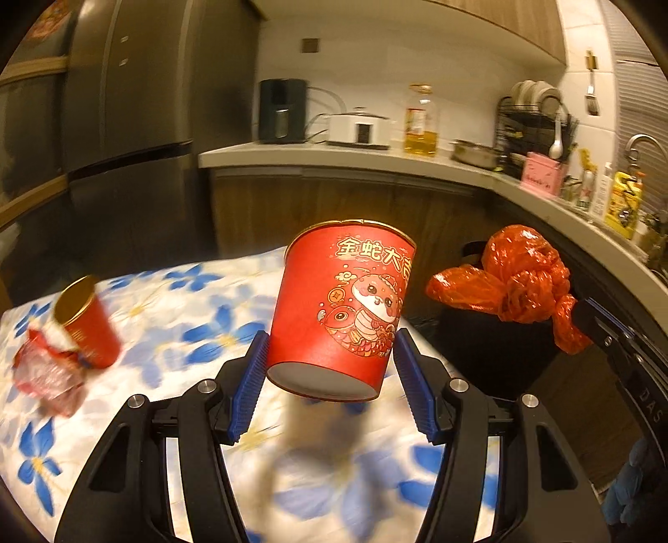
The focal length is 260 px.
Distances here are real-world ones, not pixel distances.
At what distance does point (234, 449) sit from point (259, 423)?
0.032 m

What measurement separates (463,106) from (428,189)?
2.544 ft

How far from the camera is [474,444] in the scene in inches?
1.87

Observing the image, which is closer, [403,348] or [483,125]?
[403,348]

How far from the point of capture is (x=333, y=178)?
76.7 cm

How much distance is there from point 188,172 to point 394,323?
31.61 inches

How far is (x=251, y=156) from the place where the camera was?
2.355 ft

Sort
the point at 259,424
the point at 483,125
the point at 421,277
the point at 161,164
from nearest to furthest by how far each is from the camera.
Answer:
the point at 259,424, the point at 161,164, the point at 421,277, the point at 483,125

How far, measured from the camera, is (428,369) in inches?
3.28

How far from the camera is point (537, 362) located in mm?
236

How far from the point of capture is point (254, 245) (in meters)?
0.893

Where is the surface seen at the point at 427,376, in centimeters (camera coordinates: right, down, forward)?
(3.3, 3.6, 7.9)

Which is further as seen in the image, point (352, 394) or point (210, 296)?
point (210, 296)

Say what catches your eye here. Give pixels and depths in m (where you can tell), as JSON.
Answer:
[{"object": "black bin", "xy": [493, 355], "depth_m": 0.265}, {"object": "flowered table", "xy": [175, 309], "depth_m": 0.290}, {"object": "crumpled clear wrapper", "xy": [46, 372]}, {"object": "large red paper cup", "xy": [340, 309], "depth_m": 0.102}, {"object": "smaller red cup", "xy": [86, 322]}]

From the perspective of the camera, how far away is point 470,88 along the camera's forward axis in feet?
3.183

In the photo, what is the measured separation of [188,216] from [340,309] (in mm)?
781

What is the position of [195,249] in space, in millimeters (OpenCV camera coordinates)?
(-456, -76, 772)

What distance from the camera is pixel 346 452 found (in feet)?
0.550
